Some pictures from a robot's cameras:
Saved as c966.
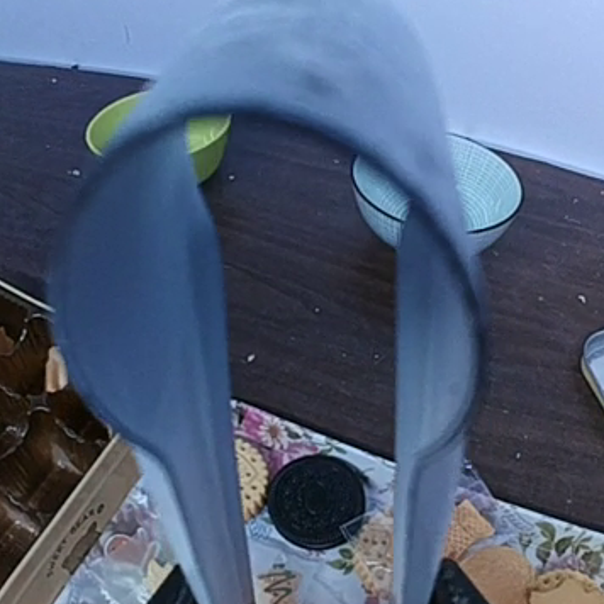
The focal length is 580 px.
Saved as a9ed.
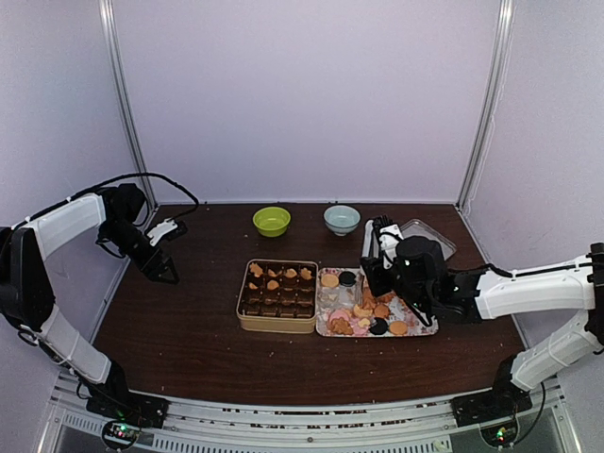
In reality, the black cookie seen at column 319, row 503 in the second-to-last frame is 4.7 centimeters wide.
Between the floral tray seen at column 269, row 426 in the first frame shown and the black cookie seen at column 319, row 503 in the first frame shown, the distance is 4.9 centimeters.
